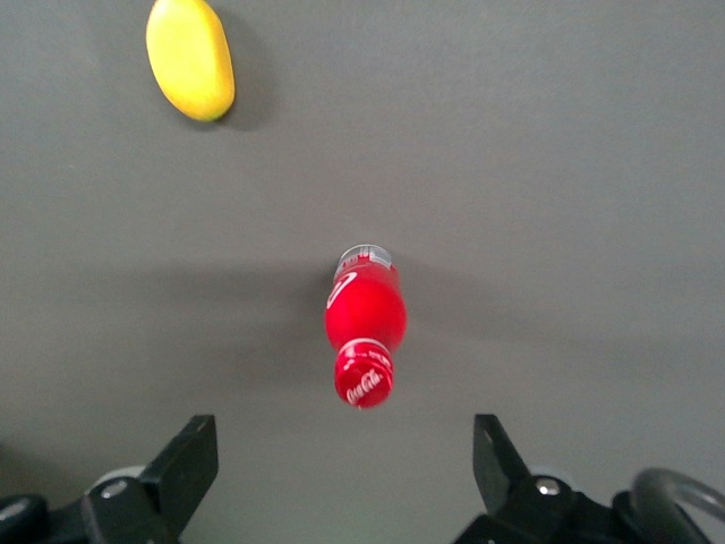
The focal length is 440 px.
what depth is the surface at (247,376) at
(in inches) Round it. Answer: 15in
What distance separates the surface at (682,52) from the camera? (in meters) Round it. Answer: 0.32m
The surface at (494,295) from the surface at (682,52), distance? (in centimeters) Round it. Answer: 23cm
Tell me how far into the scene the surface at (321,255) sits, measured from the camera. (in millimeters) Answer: 361mm
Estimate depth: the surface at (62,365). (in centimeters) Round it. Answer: 38cm
